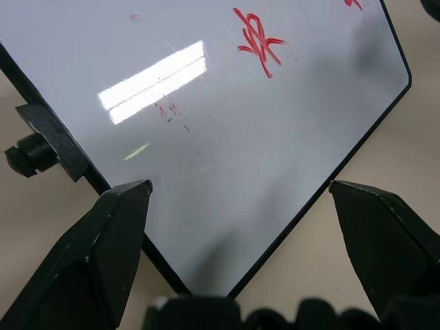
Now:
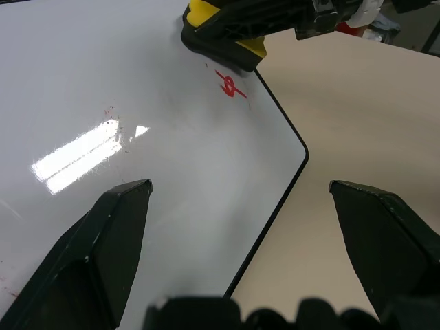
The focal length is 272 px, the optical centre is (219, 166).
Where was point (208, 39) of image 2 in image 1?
out of view
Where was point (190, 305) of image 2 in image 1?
on the gripper
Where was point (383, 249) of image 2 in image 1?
on the gripper
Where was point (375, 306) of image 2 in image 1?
on the gripper
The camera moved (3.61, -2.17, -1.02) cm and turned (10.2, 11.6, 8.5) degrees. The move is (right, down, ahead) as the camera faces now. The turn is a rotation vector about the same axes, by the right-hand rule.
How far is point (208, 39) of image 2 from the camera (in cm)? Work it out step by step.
Match in image 1: out of view, so can't triangulate
Depth by eye ≈ 19.1 cm
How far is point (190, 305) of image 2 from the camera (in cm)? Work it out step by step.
Match in image 1: it moves with the camera, so can't triangulate
Depth by eye ≈ 5.6 cm
